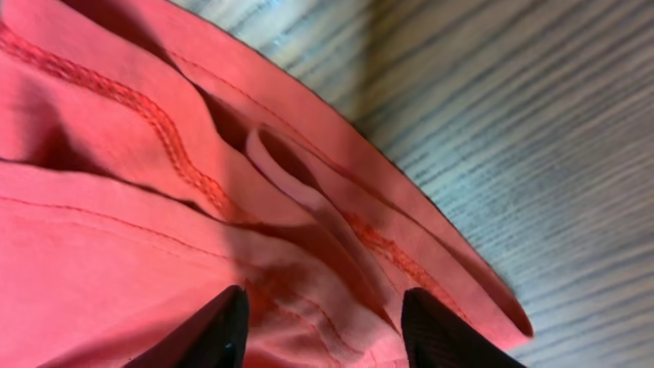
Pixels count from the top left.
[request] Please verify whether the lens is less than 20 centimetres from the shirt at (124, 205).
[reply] Yes.
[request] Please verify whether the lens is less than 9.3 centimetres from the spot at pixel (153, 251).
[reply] No.
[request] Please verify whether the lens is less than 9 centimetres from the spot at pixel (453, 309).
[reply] No.
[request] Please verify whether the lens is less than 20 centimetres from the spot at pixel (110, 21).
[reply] Yes.
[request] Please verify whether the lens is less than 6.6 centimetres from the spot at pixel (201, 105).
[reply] No.
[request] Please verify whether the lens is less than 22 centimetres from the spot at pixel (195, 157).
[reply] Yes.
